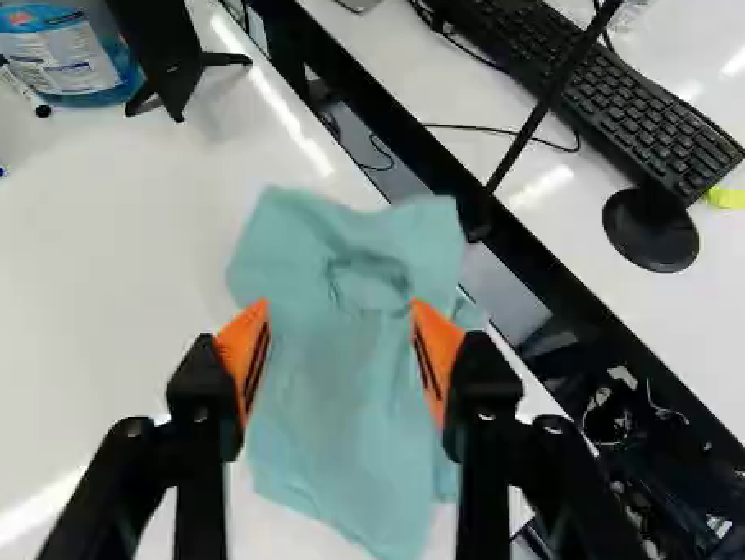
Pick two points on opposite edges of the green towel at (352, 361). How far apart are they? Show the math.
Physical span ~ 24.6 cm
Endpoints: (344, 533), (360, 212)
Span in pixels = sqrt((360 - 344)**2 + (533 - 212)**2) = 321 px
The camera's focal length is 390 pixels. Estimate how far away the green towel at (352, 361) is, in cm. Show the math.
Distance = focal length * physical span / span in pixels = 390 * 24.6 / 321 = 29.9 cm
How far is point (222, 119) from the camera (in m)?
0.44
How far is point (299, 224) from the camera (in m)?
0.36
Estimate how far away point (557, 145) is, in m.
0.42
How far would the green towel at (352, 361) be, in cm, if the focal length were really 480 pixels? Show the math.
Distance = focal length * physical span / span in pixels = 480 * 24.6 / 321 = 36.8 cm
